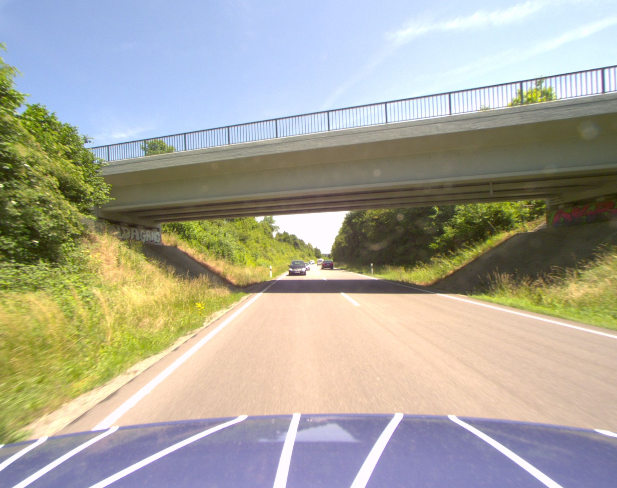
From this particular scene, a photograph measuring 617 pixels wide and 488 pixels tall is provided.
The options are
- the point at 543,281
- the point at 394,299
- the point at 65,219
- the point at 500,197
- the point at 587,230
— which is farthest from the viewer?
the point at 500,197

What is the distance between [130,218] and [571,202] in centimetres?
2782

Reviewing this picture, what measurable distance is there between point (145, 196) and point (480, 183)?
17425 mm

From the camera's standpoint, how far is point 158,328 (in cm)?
701

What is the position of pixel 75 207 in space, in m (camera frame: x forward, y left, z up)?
(11.59, 9.15, 1.41)

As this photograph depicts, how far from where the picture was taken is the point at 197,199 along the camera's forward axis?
1675 cm

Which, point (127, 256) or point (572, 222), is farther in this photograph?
point (572, 222)

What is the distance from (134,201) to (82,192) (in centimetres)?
659

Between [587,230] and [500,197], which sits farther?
[500,197]

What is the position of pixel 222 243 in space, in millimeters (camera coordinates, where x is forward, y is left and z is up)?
(31782, 9253, -30)

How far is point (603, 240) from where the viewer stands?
13.6 metres

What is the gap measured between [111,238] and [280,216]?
11.1 metres

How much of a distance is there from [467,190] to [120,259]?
17183 mm

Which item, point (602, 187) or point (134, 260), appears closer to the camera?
point (134, 260)

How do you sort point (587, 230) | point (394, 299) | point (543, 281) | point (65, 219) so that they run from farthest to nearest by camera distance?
point (587, 230) → point (543, 281) → point (394, 299) → point (65, 219)

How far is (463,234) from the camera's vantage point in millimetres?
24523

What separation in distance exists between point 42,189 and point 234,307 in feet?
23.3

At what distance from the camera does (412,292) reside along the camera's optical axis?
46.4 ft

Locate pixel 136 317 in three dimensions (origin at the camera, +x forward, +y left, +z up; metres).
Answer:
(7.23, 4.28, -1.81)

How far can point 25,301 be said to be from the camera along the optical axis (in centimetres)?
698

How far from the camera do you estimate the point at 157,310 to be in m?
7.50

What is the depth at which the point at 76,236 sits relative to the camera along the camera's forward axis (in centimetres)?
1184

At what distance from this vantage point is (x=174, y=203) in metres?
16.8
